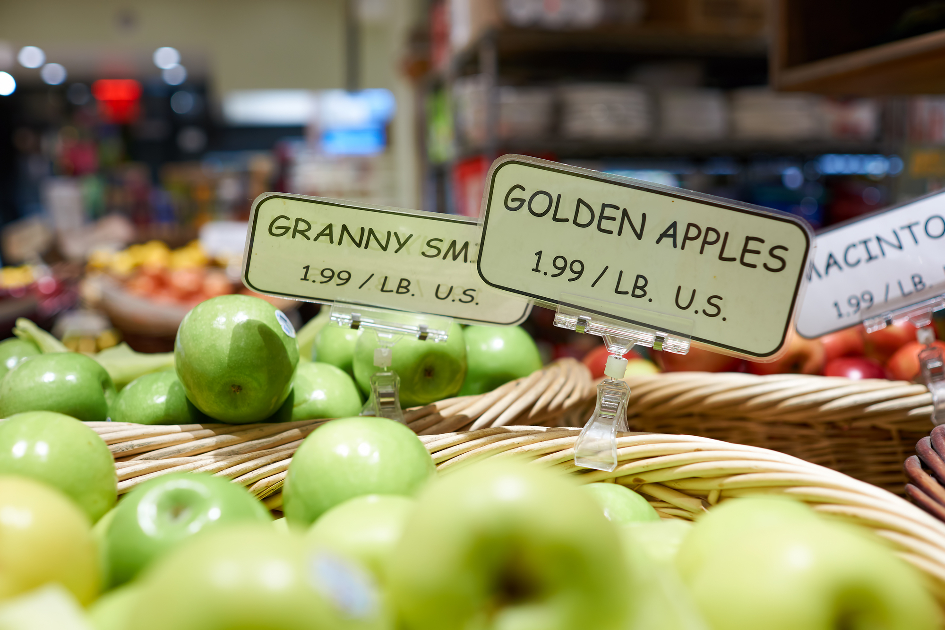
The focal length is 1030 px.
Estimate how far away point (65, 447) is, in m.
0.500
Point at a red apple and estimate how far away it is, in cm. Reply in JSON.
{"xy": [696, 361], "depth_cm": 81.4}
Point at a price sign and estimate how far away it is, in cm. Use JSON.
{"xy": [642, 252], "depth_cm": 56.7}
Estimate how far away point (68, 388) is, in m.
0.620
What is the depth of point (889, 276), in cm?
66.8
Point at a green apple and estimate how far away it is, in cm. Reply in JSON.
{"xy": [172, 518], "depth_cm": 44.7}
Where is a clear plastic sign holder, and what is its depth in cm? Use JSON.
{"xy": [615, 368], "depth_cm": 57.9}
